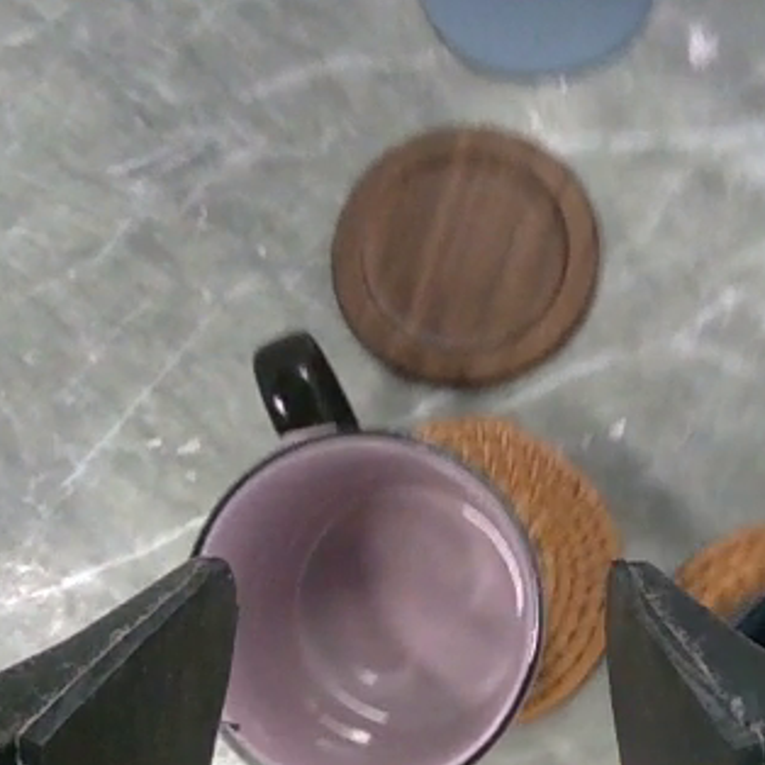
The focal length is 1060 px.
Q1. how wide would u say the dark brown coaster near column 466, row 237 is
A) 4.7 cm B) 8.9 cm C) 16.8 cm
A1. B

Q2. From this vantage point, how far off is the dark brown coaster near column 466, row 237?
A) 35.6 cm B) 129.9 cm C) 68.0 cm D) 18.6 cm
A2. A

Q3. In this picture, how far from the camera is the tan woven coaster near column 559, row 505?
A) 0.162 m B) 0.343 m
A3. B

